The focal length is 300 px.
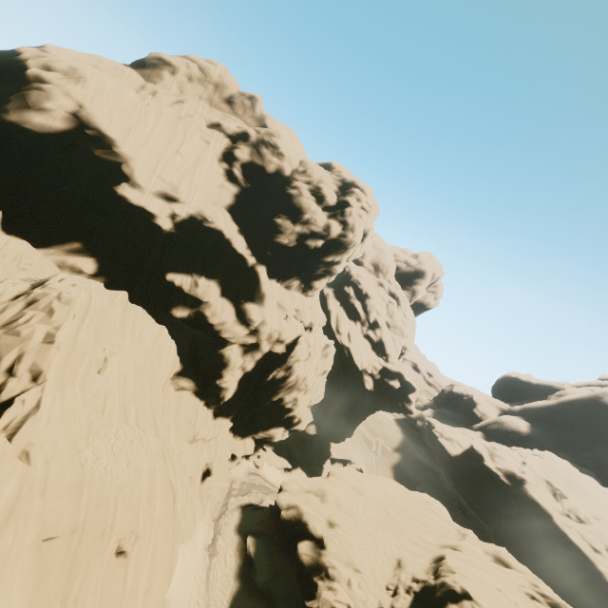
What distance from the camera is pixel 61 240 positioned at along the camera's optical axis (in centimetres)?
2619

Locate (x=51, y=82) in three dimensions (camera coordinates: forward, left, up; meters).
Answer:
(23.75, 19.71, 17.33)

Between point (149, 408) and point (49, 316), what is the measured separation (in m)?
8.48

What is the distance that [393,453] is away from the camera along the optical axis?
74375 mm

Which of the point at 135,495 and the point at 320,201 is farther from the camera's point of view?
the point at 320,201

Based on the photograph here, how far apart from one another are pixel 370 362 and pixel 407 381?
24.7 ft

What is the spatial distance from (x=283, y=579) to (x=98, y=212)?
33.7 meters

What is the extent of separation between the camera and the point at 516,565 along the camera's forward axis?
74.1 feet

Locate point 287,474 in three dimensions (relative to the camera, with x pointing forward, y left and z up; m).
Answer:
(43.38, 2.37, -24.33)

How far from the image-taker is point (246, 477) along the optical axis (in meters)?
34.3

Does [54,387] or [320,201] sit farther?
[320,201]

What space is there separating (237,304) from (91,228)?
48.1 feet

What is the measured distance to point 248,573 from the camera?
23.1 metres

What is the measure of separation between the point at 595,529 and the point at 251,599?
164ft

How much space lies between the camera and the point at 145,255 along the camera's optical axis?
94.7 ft

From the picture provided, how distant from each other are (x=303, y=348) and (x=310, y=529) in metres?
16.1

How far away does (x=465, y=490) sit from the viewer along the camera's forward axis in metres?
53.4

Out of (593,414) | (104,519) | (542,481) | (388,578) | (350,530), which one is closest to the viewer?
(104,519)

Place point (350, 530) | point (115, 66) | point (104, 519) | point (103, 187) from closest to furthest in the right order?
point (104, 519), point (350, 530), point (103, 187), point (115, 66)

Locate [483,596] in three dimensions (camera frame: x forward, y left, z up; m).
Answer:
(17.25, -10.16, -16.58)

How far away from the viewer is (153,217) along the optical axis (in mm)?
28609

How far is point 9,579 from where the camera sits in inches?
311

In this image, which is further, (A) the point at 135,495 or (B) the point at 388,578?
(B) the point at 388,578
